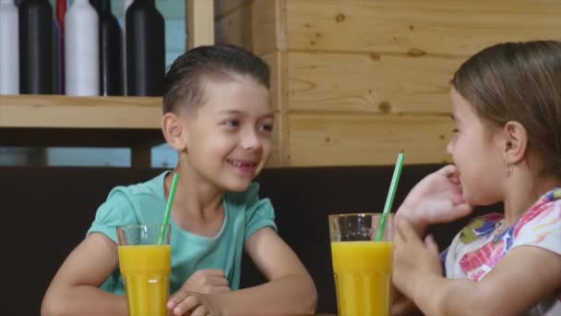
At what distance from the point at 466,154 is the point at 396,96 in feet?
3.58

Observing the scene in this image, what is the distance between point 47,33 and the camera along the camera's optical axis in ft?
7.99

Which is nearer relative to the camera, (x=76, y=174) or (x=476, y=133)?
(x=476, y=133)

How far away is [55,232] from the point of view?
2.06 metres

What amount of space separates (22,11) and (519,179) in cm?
149

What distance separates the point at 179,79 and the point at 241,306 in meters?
0.58

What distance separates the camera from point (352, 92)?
8.34ft

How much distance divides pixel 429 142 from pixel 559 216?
1.30 m

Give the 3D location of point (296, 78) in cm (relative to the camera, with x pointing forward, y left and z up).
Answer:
(247, -4, 21)

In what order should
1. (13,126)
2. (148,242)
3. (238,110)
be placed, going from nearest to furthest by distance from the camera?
(148,242) < (238,110) < (13,126)

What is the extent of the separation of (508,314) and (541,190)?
26 centimetres

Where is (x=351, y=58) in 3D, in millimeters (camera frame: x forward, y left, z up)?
(2533, -192, 269)

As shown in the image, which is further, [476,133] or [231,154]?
[231,154]

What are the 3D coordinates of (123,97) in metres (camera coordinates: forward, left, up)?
(2.43, 0.41, 0.16)

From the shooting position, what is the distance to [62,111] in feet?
7.77

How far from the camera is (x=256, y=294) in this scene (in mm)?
1672

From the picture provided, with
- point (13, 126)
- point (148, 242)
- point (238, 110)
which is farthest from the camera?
point (13, 126)

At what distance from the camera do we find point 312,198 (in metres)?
2.22

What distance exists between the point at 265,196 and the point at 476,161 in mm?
814

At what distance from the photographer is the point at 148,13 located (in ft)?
8.21

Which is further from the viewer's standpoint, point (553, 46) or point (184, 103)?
point (184, 103)

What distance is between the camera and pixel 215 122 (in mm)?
1882

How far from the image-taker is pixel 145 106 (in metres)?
2.44
